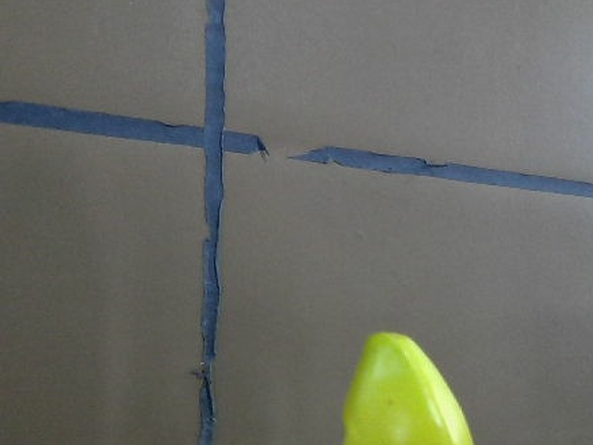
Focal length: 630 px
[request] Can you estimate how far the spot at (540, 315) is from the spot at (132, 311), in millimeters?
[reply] around 246 millimeters
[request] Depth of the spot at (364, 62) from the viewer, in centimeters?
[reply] around 35.0 centimeters
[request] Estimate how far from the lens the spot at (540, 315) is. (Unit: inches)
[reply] around 15.0 inches
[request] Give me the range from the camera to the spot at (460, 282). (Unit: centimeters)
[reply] around 35.7 centimeters
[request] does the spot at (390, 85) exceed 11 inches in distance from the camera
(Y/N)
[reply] Y
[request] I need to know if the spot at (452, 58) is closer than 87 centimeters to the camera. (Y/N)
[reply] Y
